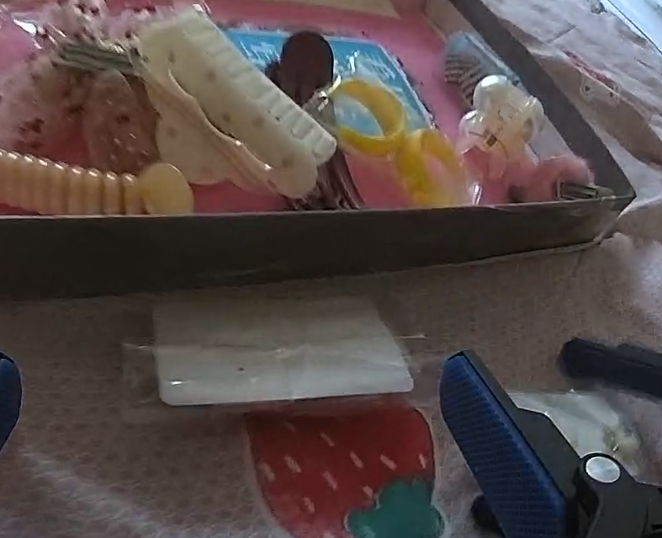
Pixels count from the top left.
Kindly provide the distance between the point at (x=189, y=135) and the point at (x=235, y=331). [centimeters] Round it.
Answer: 7 centimeters
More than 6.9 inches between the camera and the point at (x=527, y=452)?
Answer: no
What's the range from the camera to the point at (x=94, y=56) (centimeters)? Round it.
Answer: 16 centimeters
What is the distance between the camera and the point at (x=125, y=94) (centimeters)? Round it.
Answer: 16 centimeters
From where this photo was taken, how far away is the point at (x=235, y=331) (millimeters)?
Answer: 140 millimeters
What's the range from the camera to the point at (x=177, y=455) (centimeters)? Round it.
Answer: 12 centimeters
